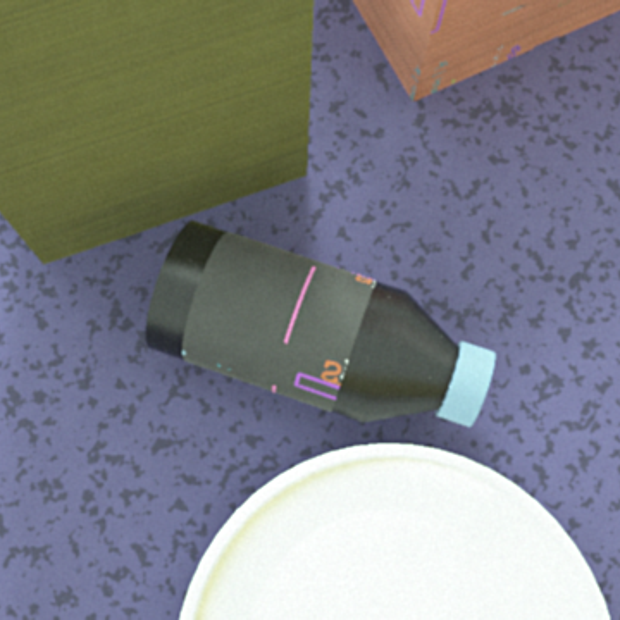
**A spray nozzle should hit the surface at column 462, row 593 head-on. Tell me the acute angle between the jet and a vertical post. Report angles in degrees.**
0

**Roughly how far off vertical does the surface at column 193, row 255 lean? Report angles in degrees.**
76

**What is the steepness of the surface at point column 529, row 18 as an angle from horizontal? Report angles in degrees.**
90

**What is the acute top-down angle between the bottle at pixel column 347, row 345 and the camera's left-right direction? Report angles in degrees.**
19

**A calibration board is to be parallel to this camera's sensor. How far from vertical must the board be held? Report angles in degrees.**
74

